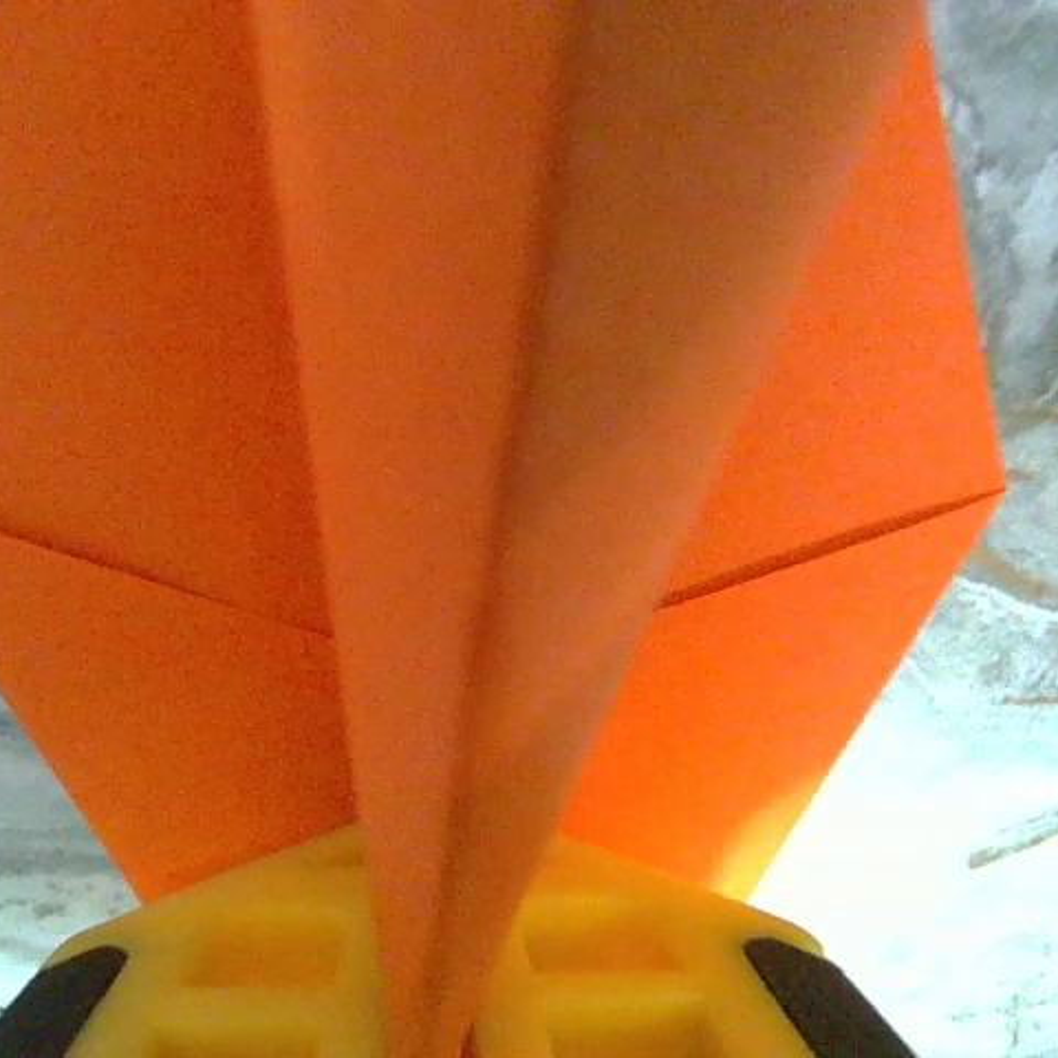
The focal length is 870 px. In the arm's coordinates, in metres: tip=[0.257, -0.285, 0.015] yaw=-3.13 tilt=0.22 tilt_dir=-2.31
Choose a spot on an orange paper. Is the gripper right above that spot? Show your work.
Orange paper: pixel (256, 483)
Where the gripper would land: (427, 850)
Error right in the picture ≈ -0.015 m
Error up in the picture ≈ 0.043 m
Picture right, in the arm's axes = (cos(yaw), sin(yaw)) = (cos(-3.13), sin(-3.13)) = (-1.000, -0.012)
Picture up, in the arm's axes = (-sin(yaw), cos(yaw)) = (0.012, -1.000)
Move = error right × picture right + error up × picture up = -0.015 × (-1.000, -0.012) + 0.043 × (0.012, -1.000) = (0.016, -0.043) m
New position = tip + move = (0.257, -0.285) + (0.016, -0.043) = (0.273, -0.328) m
Distance to move = √(0.016² + (-0.043)²) = 0.046 m
Lined up (within 0.02 m)? 0.046 ≥ 0.02, so no
